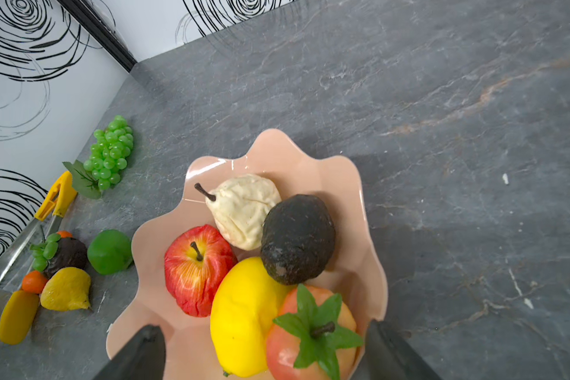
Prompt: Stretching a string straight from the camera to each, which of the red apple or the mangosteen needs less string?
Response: the red apple

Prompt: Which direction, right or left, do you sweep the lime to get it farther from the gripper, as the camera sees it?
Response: left

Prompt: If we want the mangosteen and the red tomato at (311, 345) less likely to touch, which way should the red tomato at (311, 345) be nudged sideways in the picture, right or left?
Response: right

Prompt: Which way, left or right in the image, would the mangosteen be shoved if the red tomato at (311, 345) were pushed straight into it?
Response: left

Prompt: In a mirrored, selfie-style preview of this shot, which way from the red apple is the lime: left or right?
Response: right

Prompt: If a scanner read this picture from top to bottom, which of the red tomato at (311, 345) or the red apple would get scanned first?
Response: the red apple

